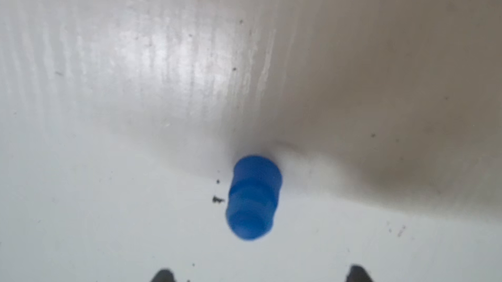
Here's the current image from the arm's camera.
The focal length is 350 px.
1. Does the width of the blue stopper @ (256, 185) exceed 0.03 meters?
no
